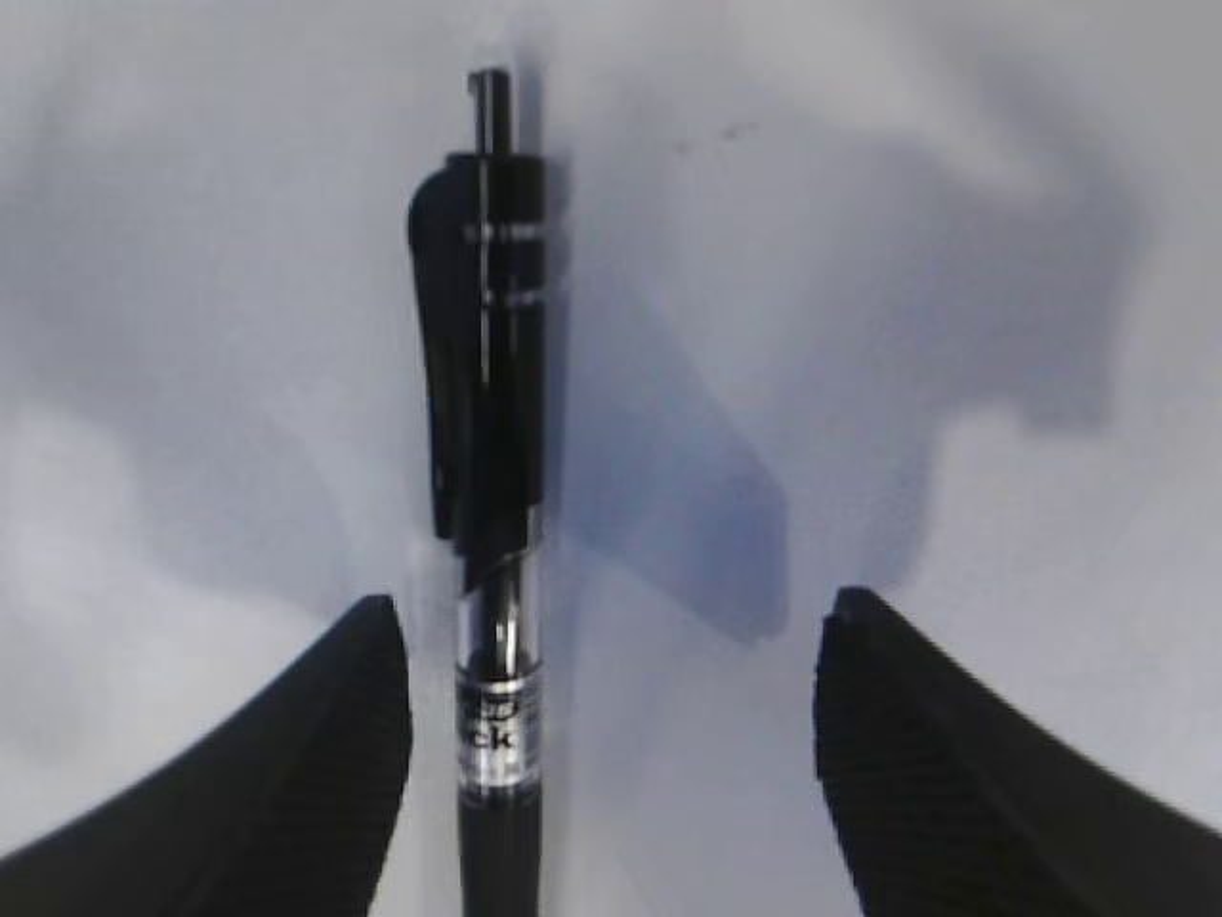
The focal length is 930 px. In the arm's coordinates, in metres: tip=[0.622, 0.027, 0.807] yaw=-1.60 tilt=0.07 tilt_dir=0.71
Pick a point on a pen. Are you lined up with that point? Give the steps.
Pen: at (493, 497)
Spot straight below the gripper: (607, 584)
Offset right in the image ~ -0.014 m
Offset up in the image ~ 0.018 m
Image right, in the arm's axes = (cos(yaw), sin(yaw)) = (cos(-1.60), sin(-1.60)) = (-0.029, -1.000)
Image up, in the arm's axes = (-sin(yaw), cos(yaw)) = (1.000, -0.029)
Move = offset right * image right + offset up * image up = -0.014 * (-0.029, -1.000) + 0.018 * (1.000, -0.029) = (0.018, 0.013) m
New position = tip + move = (0.622, 0.027) + (0.018, 0.013) = (0.640, 0.040) m
Distance to move = sqrt(0.018**2 + 0.013**2) = 0.022 m
Lined up (within 0.02 m)? 0.022 >= 0.02, so no
